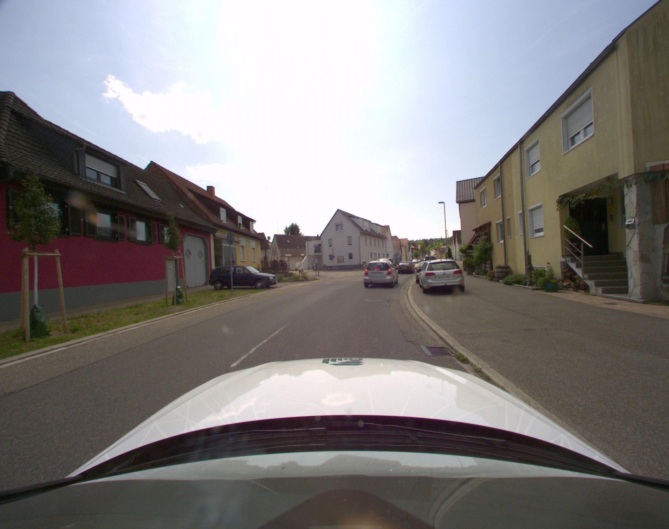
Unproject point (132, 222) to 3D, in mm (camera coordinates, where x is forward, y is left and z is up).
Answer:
(12329, 10167, 1949)

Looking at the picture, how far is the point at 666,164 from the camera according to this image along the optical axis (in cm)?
574

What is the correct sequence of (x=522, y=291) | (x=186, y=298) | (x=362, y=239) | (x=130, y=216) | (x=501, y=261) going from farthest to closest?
(x=362, y=239)
(x=501, y=261)
(x=130, y=216)
(x=186, y=298)
(x=522, y=291)

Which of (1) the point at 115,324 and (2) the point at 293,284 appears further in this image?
(2) the point at 293,284

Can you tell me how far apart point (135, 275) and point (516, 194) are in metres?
19.7

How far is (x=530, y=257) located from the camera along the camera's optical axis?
10362 mm

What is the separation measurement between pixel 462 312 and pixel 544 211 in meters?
7.10

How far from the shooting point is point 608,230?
9.09 metres

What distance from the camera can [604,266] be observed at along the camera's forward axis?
822 centimetres

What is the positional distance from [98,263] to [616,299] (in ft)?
59.7

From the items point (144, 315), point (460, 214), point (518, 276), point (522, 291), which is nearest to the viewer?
point (144, 315)

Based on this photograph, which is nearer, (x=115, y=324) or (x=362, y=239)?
(x=115, y=324)

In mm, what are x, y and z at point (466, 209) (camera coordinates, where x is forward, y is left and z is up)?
(24836, -12660, 5235)

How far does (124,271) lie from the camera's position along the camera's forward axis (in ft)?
38.7

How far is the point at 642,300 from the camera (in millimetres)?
6305

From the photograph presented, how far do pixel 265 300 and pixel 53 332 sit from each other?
5.95 m

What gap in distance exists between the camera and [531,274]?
33.5 feet

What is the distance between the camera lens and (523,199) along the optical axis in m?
11.9

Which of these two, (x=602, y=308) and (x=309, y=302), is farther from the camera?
(x=309, y=302)

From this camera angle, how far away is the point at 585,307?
6.21 meters

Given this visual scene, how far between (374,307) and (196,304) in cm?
678

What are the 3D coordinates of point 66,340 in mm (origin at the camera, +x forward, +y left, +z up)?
(5176, 5645, -1575)

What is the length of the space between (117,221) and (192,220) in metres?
5.18
